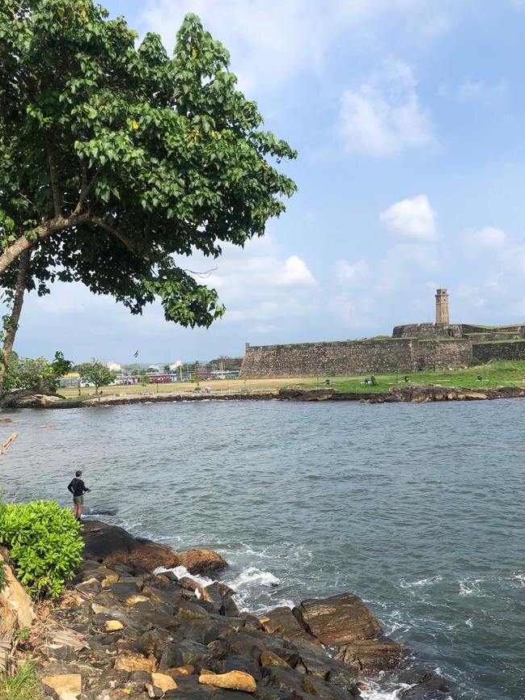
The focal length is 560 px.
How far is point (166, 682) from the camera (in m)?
6.590
